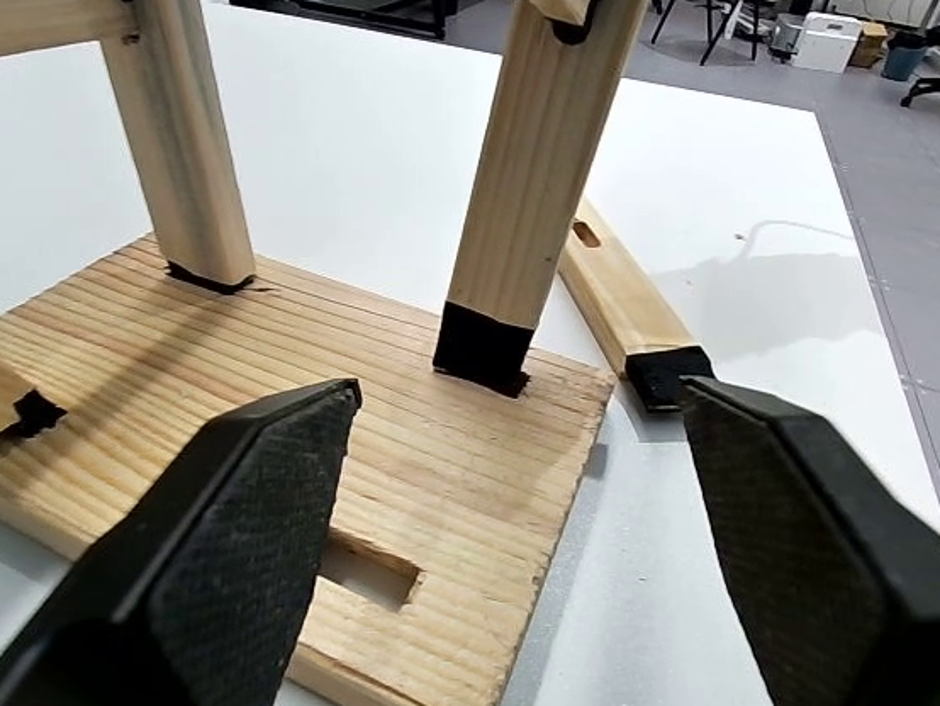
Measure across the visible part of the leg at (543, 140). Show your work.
Actual size ≈ 3.6 cm
Opposite edges: (488, 122), (593, 156)
Size in pixels = √((593 - 488)² + (156 - 122)²) = 110 px
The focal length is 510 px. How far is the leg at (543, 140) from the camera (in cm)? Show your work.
Distance from the camera = focal length · actual size / size in pixels = 510 · 3.6 / 110 = 16.7 cm
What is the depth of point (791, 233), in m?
0.368
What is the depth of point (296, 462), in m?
0.074
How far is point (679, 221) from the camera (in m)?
0.371
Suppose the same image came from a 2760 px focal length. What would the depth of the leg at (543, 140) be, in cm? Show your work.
Distance from the camera = focal length · actual size / size in pixels = 2760 · 3.6 / 110 = 90.3 cm
